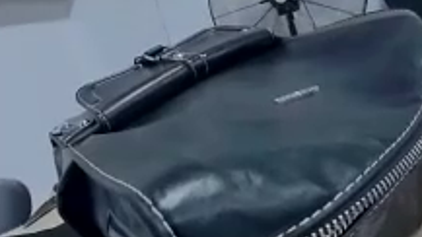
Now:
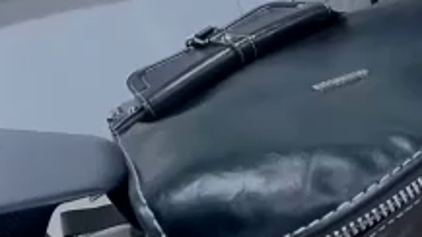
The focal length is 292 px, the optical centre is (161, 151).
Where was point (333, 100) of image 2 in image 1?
[299, 108]
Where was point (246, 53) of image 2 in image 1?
[198, 70]
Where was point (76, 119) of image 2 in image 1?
[2, 141]
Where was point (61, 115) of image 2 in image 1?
out of view
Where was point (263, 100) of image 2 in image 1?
[231, 110]
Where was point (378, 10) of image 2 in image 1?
[319, 35]
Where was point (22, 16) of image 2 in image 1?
out of view
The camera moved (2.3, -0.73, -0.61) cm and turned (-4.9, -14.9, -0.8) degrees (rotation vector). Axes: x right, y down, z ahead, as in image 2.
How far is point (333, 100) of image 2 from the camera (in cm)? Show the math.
In image 1: (299, 108)
Lens distortion: too large to triangulate
Depth ≈ 12.4 cm
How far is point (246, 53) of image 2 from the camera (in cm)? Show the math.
In image 1: (198, 70)
Lens distortion: too large to triangulate
Depth ≈ 21.1 cm
